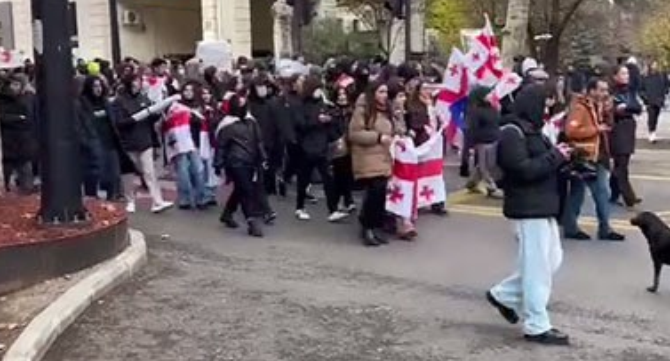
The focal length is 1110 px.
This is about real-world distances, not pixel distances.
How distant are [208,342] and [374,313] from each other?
1.34 m

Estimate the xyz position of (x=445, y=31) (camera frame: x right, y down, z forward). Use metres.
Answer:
(4.40, -5.97, 44.58)

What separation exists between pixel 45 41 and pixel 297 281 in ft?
9.47

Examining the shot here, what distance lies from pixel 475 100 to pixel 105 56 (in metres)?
33.3

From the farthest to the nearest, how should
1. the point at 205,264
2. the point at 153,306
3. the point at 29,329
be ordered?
the point at 205,264 > the point at 153,306 > the point at 29,329

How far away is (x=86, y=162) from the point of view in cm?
1231

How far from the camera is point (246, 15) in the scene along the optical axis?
4221 cm

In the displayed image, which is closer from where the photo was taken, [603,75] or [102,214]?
[102,214]

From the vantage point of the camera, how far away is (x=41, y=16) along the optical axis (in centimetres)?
912

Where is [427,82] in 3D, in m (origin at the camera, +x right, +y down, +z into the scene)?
(1.18, -1.25, 14.20)

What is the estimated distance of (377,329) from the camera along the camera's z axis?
24.1 ft

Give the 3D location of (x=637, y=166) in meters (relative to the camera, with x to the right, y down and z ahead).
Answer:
(4.47, -0.21, 16.61)

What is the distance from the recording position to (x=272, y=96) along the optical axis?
12855 millimetres

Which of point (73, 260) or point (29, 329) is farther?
point (73, 260)

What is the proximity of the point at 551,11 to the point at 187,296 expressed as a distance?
32.4 meters

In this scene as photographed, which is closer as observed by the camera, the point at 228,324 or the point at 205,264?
the point at 228,324

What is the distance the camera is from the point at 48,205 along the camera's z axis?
9.01 metres

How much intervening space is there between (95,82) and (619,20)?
4036 centimetres

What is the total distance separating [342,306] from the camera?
800 centimetres

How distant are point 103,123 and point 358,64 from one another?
308cm

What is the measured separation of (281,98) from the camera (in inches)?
500

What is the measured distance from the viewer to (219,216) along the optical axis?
40.5 ft

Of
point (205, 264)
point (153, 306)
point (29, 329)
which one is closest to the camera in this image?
point (29, 329)
